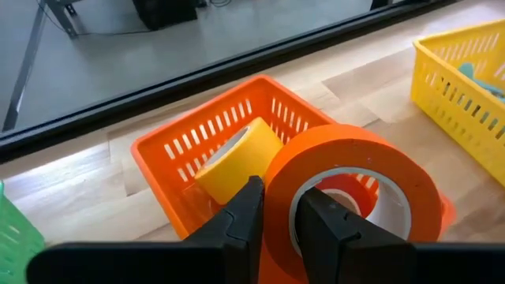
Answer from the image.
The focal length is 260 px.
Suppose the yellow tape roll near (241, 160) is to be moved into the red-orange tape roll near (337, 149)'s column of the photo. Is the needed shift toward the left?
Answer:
No
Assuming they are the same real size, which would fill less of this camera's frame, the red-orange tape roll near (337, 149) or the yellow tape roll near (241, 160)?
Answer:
The yellow tape roll
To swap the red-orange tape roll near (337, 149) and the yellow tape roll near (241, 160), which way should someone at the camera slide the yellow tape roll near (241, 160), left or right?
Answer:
Right
